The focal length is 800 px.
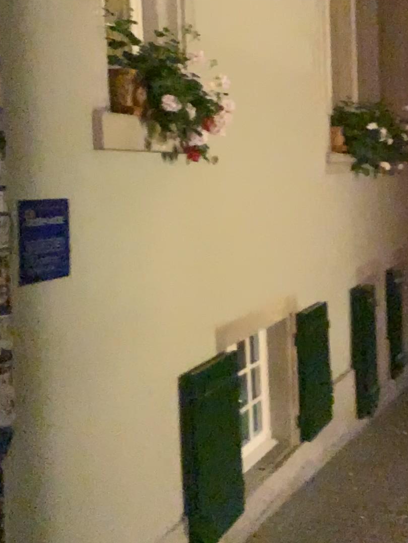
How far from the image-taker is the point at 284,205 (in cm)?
488

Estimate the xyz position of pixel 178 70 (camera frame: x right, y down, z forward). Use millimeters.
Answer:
(-101, -808, 3194)

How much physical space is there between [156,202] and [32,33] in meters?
0.98

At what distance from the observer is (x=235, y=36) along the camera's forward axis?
4.23 metres

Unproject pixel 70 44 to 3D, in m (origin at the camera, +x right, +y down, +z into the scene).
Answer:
(-0.48, -0.81, 2.85)

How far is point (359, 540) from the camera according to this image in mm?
4227

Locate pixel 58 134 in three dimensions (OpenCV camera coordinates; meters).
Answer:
(-0.50, -0.48, 2.81)

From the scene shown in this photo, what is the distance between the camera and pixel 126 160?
10.4 ft

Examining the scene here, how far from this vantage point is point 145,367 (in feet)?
11.1

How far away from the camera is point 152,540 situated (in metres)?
3.45

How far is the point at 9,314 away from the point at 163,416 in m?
1.21

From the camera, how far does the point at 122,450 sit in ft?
10.5

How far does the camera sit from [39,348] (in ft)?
9.00

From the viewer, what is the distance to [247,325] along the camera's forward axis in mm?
4496
